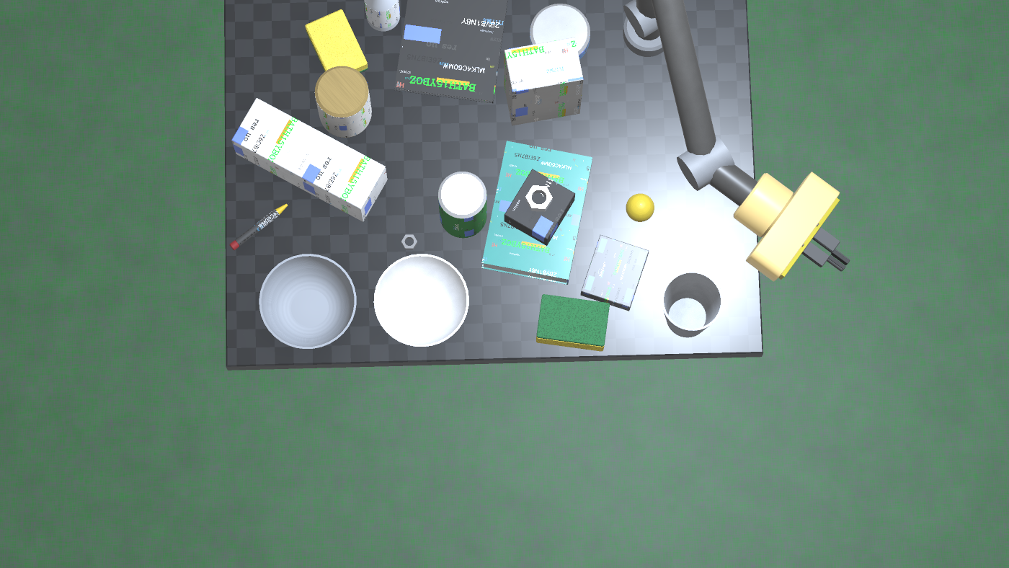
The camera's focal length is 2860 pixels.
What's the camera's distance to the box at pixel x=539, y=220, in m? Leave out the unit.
3.92
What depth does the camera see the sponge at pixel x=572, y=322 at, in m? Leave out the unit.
3.92
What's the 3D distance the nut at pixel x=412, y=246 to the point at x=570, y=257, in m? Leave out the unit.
0.22
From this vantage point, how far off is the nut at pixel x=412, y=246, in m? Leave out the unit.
3.97
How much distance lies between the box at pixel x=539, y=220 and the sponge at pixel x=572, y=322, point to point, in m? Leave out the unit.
0.15
